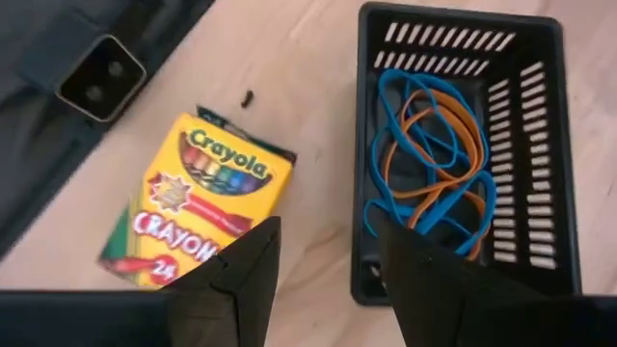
I want to know how far pixel (433, 201) is from the yellow Crayola crayon box at (197, 208). Answer in cm. ~14.2 centimeters
distance camera the yellow Crayola crayon box at (197, 208)
Answer in cm. ~17.3 centimeters
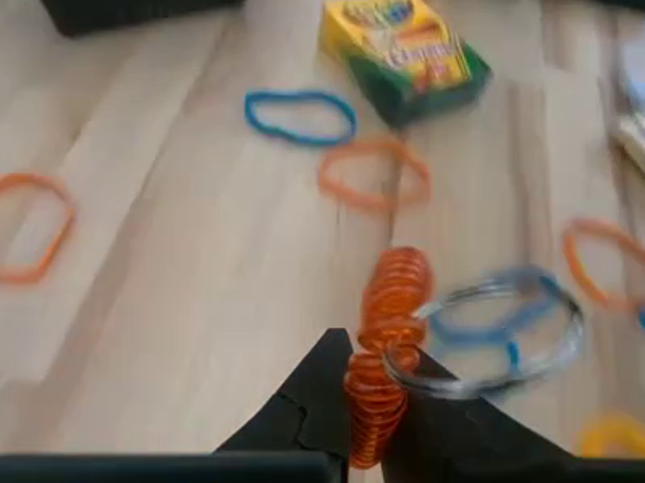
I want to know how far pixel (194, 335) is from pixel (443, 396). Answer in cm. ~18.6 centimeters
distance camera pixel (443, 396)
Answer in cm. ~7.3 centimeters
